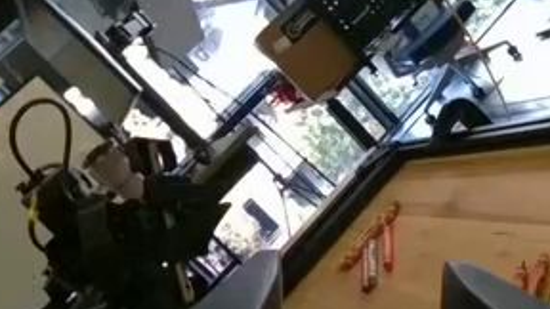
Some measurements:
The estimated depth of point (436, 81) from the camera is 373.4 cm.
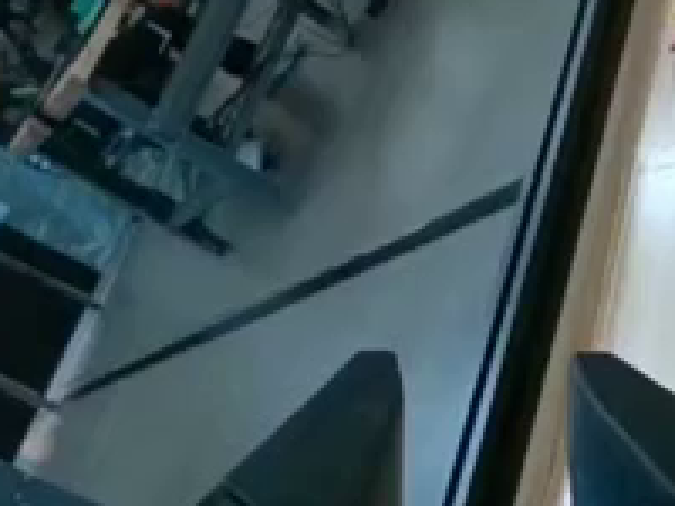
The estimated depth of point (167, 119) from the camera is 322.9 cm.
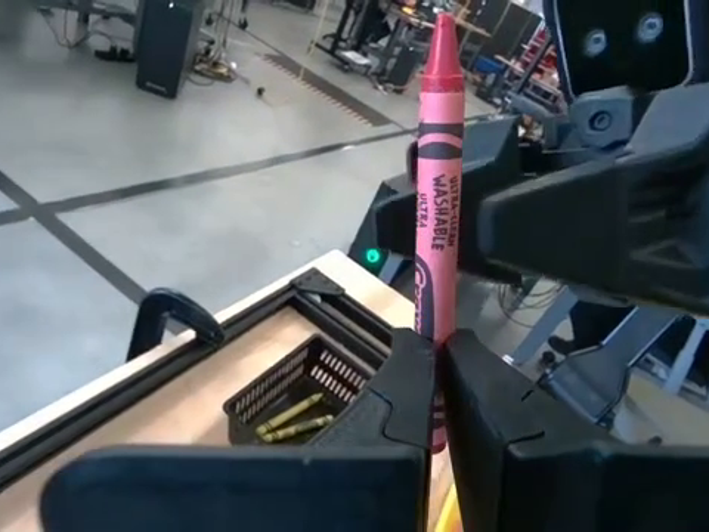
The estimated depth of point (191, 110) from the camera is 327.9 cm.
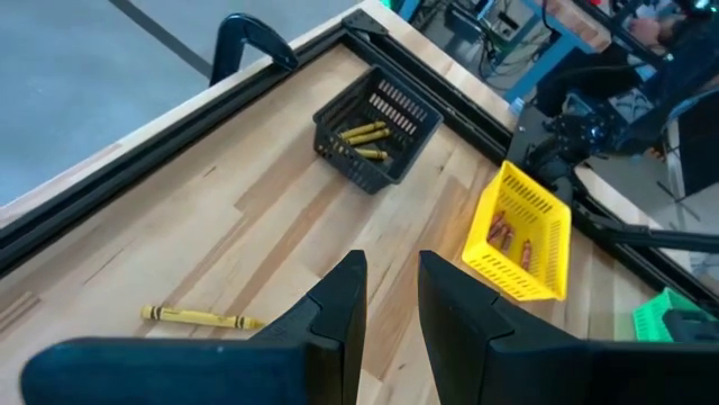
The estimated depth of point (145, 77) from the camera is 140.0 cm.
